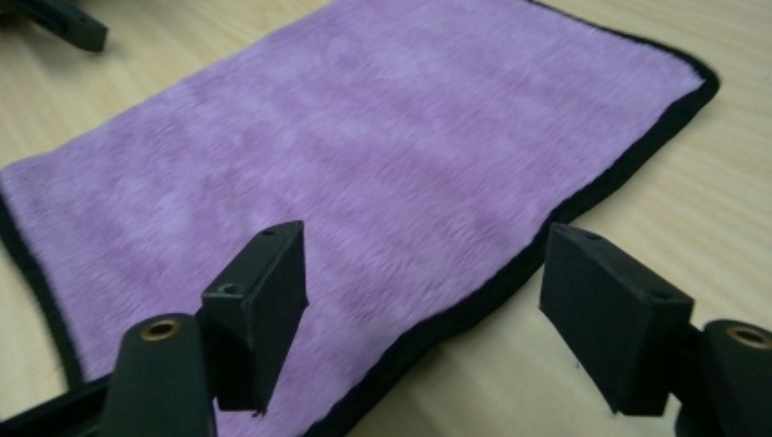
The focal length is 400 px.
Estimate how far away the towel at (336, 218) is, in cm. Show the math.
Actual size ≈ 30.4 cm
Endpoints: (62, 357), (671, 49)
Apparent size = √((671 − 62)² + (357 − 49)²) = 682 px
Distance from the camera = focal length × actual size / apparent size = 400 × 30.4 / 682 = 17.8 cm
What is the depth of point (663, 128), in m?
0.176
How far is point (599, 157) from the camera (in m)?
0.169
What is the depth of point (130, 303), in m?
0.155
